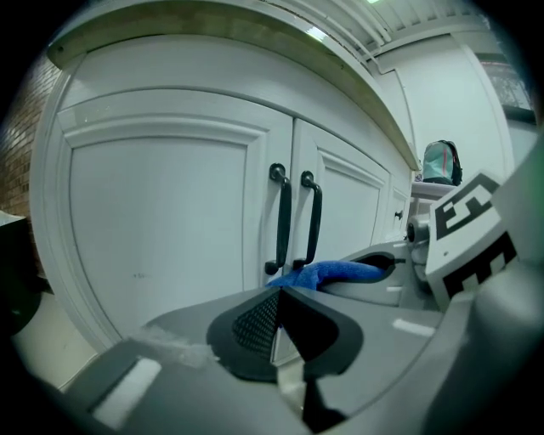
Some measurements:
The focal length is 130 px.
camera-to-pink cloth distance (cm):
no pink cloth in view
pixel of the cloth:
(331,273)
